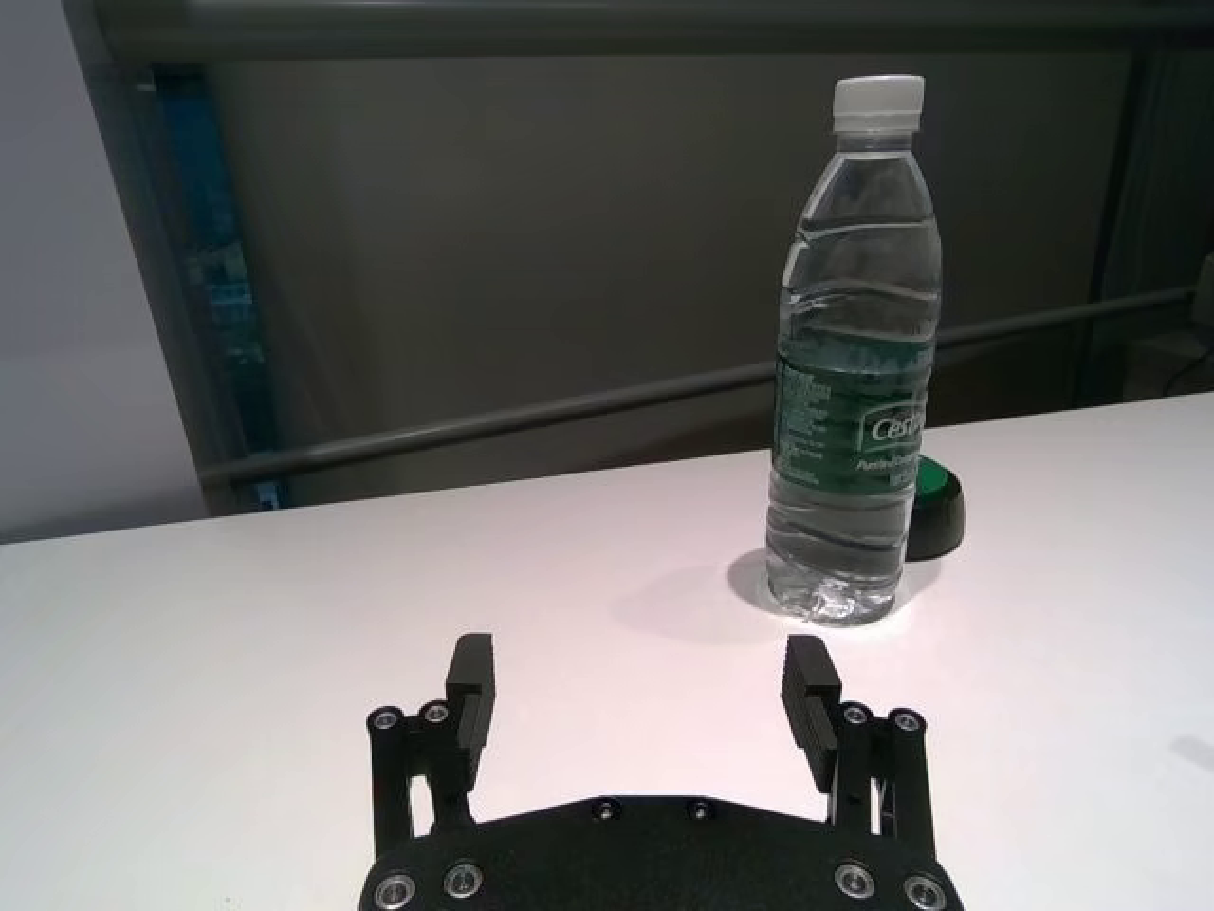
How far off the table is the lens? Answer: 21 centimeters
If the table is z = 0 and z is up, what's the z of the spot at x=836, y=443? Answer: 9 centimeters
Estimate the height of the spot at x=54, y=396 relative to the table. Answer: 9 centimeters
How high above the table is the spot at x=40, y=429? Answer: 7 centimeters
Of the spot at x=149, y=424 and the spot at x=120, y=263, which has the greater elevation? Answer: the spot at x=120, y=263
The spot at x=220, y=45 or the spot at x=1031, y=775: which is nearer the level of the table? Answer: the spot at x=1031, y=775
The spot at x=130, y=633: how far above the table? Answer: 0 centimeters
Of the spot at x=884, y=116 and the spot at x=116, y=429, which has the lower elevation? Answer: the spot at x=116, y=429
